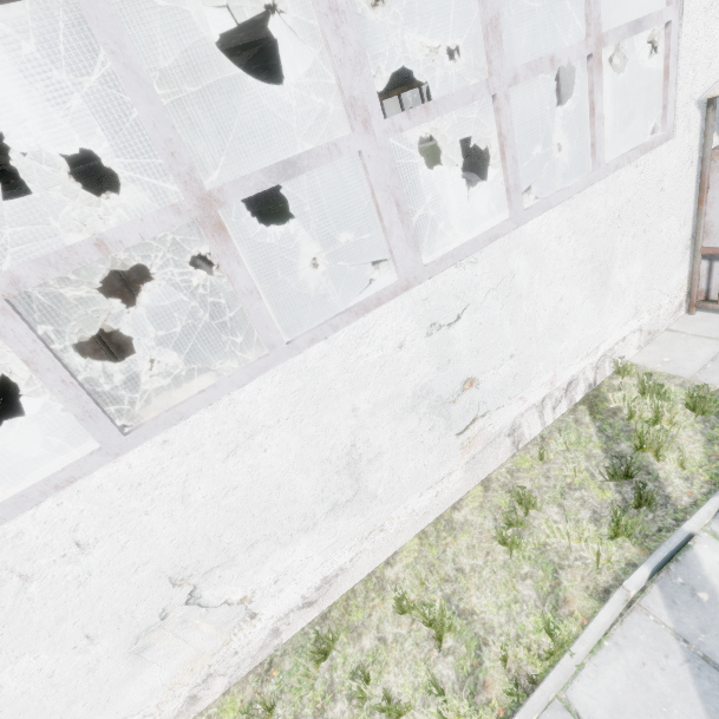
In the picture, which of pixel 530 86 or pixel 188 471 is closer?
pixel 188 471

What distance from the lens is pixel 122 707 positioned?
3172 millimetres

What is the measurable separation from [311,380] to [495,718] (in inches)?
116

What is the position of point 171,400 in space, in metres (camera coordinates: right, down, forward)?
(-4.46, 0.98, 8.98)

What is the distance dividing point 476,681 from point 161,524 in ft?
9.33

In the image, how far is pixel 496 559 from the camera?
3834mm

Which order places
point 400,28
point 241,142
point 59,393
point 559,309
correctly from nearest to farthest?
point 59,393
point 559,309
point 400,28
point 241,142

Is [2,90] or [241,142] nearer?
[2,90]

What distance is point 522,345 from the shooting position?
14.1 feet

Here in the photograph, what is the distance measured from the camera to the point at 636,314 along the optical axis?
5.30 meters

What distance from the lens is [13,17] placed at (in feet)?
17.7

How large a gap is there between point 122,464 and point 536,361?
4.28 metres

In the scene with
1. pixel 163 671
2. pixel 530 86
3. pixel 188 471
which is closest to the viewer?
pixel 188 471

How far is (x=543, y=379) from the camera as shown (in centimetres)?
469

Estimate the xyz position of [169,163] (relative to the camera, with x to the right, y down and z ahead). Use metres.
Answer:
(-1.15, -1.19, 2.30)

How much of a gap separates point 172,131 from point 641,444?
205 inches

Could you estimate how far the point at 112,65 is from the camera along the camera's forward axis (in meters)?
2.08

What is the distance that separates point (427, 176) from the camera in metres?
12.3

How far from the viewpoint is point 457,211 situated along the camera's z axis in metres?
12.1

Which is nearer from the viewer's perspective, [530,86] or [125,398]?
[125,398]

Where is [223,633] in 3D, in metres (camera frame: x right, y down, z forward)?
(-1.25, 2.52, 3.46)

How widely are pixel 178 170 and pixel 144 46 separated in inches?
328

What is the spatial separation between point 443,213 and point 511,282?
28.9ft
